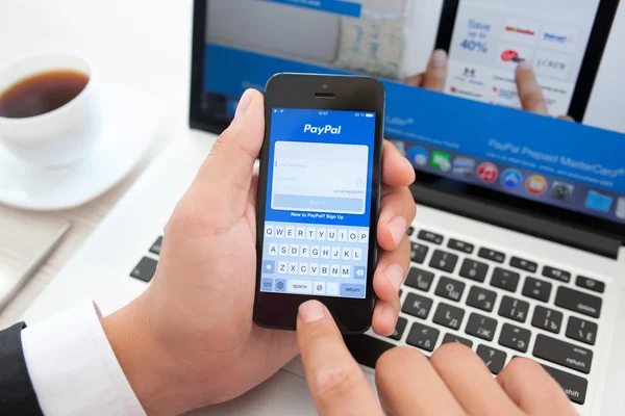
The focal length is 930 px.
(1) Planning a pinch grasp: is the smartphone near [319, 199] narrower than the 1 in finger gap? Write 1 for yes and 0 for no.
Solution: 0
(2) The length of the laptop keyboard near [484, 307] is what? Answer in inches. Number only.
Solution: 9.5
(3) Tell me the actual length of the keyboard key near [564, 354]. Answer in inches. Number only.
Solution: 1.2
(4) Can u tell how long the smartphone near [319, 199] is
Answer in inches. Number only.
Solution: 4.9
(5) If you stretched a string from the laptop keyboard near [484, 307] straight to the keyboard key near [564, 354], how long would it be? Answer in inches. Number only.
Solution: 1.8
